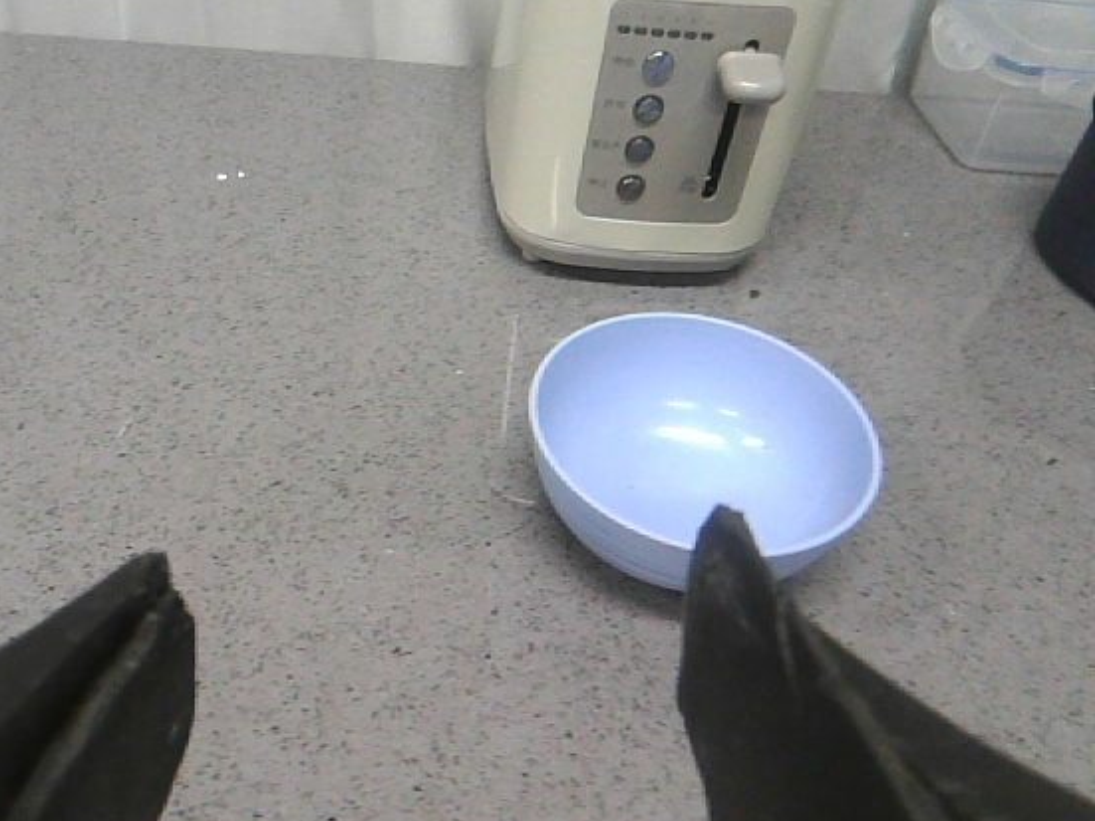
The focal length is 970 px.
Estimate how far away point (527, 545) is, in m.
0.394
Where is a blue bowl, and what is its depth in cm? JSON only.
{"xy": [704, 442], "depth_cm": 42.9}
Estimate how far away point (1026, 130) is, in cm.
63.1
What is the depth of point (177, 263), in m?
0.518
